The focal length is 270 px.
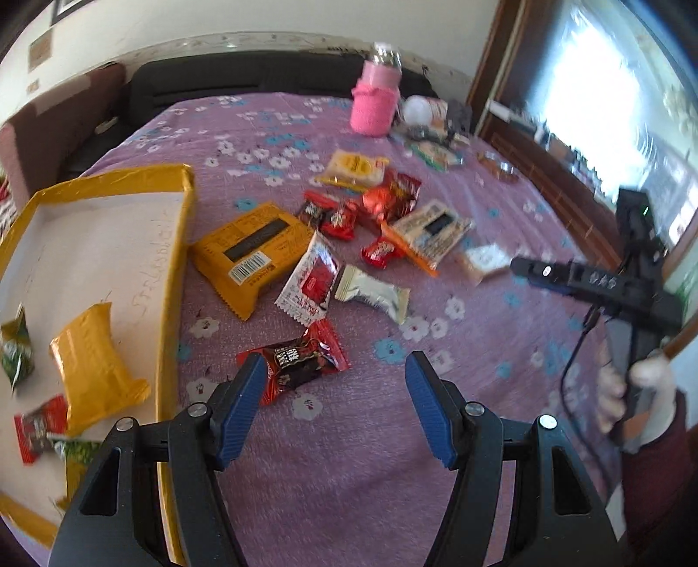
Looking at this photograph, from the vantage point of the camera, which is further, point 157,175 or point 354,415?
point 157,175

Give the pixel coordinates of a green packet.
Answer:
(15, 349)

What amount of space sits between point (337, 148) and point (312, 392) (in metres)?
0.337

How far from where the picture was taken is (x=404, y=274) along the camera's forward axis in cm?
23.5

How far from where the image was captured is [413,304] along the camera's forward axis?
0.215m

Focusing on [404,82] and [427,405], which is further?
[404,82]

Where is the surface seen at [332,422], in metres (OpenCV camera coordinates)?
(-0.002, 0.080, 0.145)

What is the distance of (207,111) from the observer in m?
0.446

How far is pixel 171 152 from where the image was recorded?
11.35 inches

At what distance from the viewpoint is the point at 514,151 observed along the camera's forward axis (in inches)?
38.16

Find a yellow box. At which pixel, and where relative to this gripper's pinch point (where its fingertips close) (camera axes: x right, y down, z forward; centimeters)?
[176,261], offset (-10.1, -5.0, 1.8)

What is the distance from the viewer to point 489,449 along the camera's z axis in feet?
0.179

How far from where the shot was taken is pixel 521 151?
924mm

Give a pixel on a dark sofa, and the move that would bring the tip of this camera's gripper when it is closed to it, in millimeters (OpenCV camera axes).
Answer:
(244,73), offset (-476, -1144, 890)

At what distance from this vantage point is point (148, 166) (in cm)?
20.6

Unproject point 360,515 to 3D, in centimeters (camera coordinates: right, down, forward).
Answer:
(1.4, 12.7, 10.8)

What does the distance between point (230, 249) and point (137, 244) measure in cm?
9.9

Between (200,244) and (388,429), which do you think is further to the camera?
(200,244)

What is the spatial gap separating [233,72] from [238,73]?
0.109 ft

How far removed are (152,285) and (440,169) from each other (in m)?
0.442

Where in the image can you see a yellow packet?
(96, 374)

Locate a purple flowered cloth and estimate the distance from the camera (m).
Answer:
(358, 470), 0.127 m
